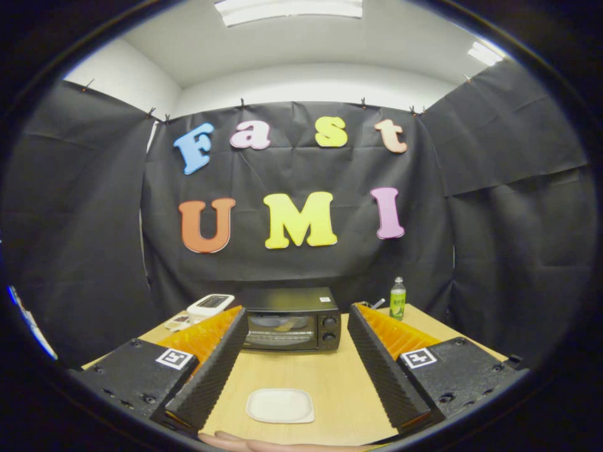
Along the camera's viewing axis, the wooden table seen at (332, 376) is 38.9 cm out.
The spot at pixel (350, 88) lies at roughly 122.9 cm from the camera.
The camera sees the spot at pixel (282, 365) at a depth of 45.2 cm.
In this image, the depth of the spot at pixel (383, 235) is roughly 98.7 cm.
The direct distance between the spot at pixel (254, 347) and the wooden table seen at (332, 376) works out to 26.3 cm.
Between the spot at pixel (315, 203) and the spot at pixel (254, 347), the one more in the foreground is the spot at pixel (254, 347).
